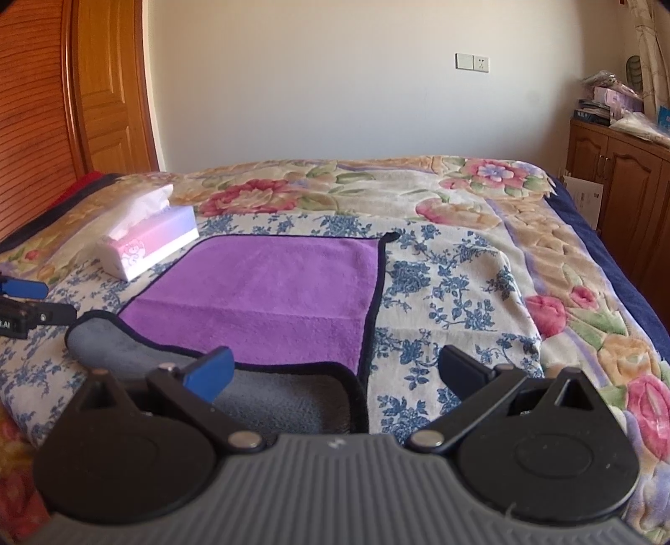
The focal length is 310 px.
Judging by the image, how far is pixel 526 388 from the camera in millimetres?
75

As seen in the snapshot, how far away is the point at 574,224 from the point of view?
0.498 meters

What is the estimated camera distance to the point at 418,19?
108.8 centimetres

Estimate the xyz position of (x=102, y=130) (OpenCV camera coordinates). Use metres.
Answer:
(-1.305, -0.804, 1.215)

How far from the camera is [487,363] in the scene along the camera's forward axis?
0.226 m

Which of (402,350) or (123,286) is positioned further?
(123,286)

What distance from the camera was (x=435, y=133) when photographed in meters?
1.399

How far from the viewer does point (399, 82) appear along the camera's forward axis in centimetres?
129.8

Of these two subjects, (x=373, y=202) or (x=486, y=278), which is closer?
(x=486, y=278)

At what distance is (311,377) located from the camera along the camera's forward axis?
0.644ft

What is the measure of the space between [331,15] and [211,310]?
159.1 centimetres

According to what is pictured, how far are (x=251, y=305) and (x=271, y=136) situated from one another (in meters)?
1.536

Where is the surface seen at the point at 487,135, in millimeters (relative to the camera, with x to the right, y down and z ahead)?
(763, -712, 1333)

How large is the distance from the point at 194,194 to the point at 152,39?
1.604 metres

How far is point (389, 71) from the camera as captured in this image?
1.275m

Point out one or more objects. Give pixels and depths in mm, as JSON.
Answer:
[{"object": "wooden door", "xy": [104, 92], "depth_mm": 1144}, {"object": "blue floral cloth", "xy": [452, 302], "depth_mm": 301}]

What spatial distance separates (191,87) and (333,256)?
5.844 ft
